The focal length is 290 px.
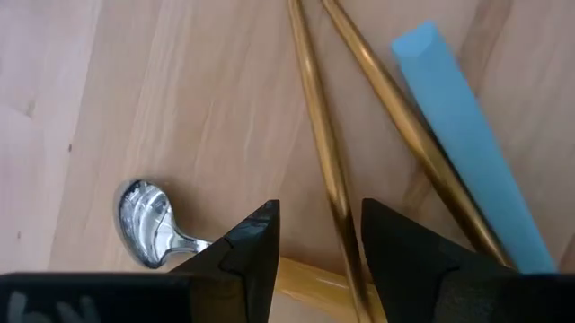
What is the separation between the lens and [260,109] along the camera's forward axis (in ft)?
0.378

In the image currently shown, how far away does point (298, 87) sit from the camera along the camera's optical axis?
0.357 ft

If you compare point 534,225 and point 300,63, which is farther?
point 300,63

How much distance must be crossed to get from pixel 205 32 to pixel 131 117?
57 mm

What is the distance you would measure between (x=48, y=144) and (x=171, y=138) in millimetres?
99

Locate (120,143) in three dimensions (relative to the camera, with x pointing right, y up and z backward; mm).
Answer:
(-87, 11, -148)

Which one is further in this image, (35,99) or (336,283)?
(35,99)

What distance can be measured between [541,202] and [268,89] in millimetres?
94

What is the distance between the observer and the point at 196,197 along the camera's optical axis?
0.419 feet

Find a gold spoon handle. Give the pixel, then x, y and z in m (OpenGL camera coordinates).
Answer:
(320,135), at (0.011, 0.010, -0.103)

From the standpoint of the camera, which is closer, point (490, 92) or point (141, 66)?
point (490, 92)

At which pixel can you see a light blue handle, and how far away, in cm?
(467,135), 8.6 cm

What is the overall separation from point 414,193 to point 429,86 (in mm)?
34

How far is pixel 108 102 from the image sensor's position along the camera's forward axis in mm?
152

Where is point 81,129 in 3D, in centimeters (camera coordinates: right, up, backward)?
(-11.7, 1.9, -16.1)

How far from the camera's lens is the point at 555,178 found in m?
0.079

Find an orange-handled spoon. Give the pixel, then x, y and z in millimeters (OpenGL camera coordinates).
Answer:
(147, 223), at (-61, -26, -125)

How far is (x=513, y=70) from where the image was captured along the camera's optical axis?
0.270ft

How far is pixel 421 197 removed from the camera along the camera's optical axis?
0.095m

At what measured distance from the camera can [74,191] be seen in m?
0.165
